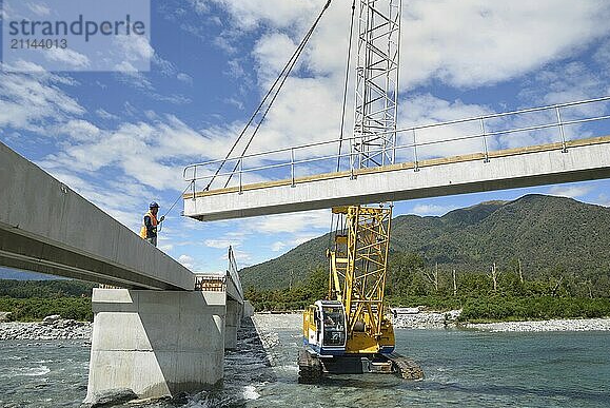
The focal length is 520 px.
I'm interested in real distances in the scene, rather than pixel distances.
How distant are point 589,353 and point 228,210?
92.5 feet

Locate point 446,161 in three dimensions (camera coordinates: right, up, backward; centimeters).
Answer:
(360, 107, -1315)

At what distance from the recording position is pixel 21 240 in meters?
8.23

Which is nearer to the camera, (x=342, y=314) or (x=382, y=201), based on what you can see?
(x=382, y=201)

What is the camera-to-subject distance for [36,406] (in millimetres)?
16672

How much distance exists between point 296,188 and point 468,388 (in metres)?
11.4

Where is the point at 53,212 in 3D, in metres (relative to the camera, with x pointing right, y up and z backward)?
(-3.31, -0.11, -6.80)

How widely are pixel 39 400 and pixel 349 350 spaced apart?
11892 mm

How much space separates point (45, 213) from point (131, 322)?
461 inches

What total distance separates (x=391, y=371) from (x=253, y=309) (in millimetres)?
58551

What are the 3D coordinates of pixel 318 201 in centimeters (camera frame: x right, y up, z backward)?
(38, 6, -1447)

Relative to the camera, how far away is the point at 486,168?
506 inches

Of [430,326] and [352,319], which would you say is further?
[430,326]

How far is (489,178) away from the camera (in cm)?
1284

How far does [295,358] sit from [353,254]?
8.92 m

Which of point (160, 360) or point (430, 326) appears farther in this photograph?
point (430, 326)

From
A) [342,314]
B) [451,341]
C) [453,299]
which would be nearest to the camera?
[342,314]

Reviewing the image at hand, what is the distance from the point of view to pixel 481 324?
63.3m

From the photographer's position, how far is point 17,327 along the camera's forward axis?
50089mm

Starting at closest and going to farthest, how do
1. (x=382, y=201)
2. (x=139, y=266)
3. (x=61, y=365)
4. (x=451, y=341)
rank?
(x=139, y=266), (x=382, y=201), (x=61, y=365), (x=451, y=341)

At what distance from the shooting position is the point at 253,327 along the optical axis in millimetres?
55283

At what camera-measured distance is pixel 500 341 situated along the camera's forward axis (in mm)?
42737

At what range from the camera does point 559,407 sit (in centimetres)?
1687
